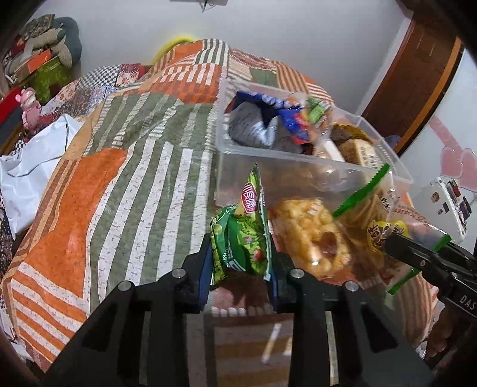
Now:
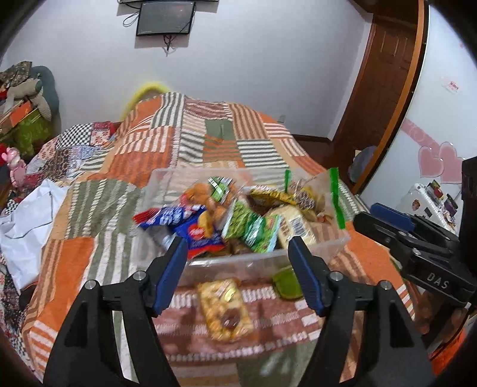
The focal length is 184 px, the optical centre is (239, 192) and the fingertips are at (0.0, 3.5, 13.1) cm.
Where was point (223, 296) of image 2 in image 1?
[318, 216]
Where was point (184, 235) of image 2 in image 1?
[290, 119]
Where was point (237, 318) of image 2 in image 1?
[335, 245]
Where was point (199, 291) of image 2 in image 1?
[287, 210]
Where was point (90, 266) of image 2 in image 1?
[119, 178]
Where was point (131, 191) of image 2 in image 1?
[182, 105]
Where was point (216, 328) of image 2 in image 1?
[314, 256]
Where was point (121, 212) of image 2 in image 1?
[170, 120]
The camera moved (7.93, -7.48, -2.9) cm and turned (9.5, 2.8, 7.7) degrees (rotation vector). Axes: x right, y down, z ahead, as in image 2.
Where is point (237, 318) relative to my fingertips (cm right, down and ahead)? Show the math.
Match in image 1: (335, 245)
Lens distortion: too large to triangulate
Depth by eye ≈ 15.4 cm
Right of the camera ≈ -0.2 cm
Down from the camera ≈ 12.8 cm
From the fingertips = (right, down, depth) - fingertips = (-0.2, 12.8, 15.4) - (0.0, 3.5, 13.1) = (-0.2, 9.3, 2.3) cm
Between the fingers? no
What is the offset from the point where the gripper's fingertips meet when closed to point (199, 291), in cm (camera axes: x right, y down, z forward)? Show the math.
Match in image 1: (287, 210)
Lens distortion: too large to triangulate
Depth by eye ≈ 17.5 cm
Right of the camera ≈ -4.3 cm
Down from the camera ≈ 10.8 cm
From the fingertips = (right, down, depth) - fingertips = (-4.3, 10.8, 17.5) - (0.0, 3.5, 13.1) = (-4.3, 7.3, 4.4) cm
Between the fingers? no
